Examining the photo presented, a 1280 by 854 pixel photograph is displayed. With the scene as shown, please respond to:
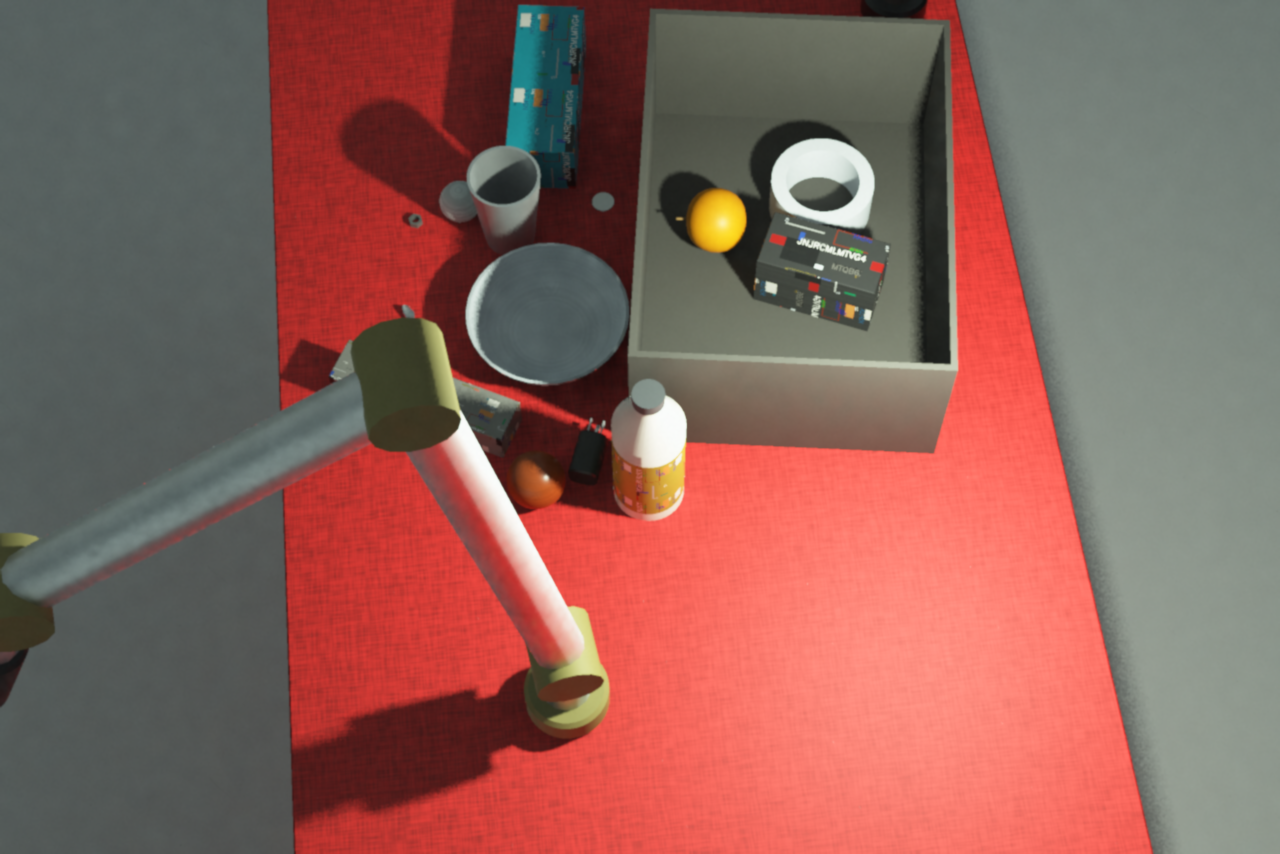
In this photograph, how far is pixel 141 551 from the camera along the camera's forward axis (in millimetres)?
1336

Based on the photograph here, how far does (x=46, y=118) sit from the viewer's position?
3.185m

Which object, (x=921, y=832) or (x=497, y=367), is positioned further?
(x=497, y=367)

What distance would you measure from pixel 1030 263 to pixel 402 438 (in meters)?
1.964

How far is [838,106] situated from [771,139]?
79 millimetres

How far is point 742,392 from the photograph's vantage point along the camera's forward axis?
1.869 meters

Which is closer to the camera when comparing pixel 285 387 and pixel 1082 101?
pixel 285 387

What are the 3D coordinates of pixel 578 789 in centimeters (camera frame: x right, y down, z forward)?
(-5.6, 32.9, 180.8)

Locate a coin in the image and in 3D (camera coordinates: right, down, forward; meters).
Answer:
[603,202], at (-0.038, -0.236, 2.095)

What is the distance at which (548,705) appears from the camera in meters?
1.808

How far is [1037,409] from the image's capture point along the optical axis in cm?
198.3

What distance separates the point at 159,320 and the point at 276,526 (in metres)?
0.399

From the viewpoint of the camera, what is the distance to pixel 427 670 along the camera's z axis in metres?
1.861

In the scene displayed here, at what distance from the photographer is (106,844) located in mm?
2646

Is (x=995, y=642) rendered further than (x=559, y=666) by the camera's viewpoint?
Yes

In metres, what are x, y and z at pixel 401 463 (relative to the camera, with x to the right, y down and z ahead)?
(-0.234, 0.036, 1.959)

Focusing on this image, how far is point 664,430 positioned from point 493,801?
1.213ft

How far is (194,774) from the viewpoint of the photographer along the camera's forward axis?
105.89 inches

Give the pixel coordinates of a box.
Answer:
(821,271)
